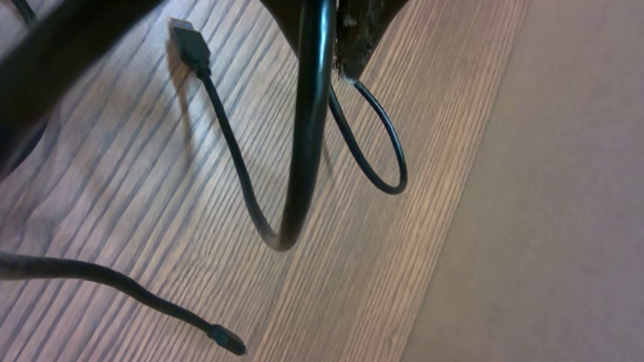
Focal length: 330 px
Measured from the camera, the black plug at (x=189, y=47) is 197 millimetres away.
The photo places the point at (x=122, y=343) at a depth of 188 millimetres.
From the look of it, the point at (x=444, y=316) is 319 millimetres from the camera.
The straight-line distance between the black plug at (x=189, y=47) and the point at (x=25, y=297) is 159 millimetres.
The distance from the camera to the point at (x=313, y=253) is 257 millimetres.
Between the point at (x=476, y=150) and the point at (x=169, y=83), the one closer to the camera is the point at (x=169, y=83).
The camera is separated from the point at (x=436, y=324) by 322 millimetres.
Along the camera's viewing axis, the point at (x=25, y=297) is 163 millimetres out.
